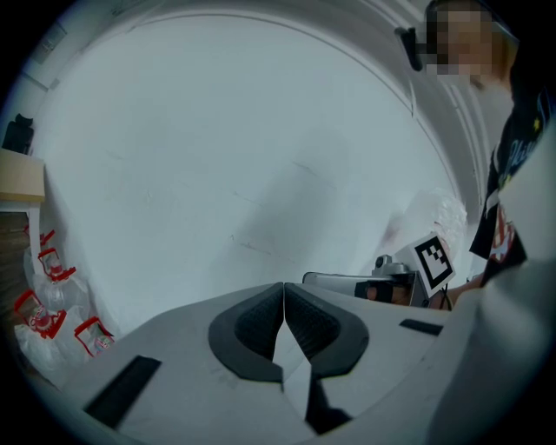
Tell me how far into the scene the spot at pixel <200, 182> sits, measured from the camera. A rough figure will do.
333 millimetres

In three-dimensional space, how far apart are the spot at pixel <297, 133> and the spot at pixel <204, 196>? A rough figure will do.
348 millimetres

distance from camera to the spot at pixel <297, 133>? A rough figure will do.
376 millimetres

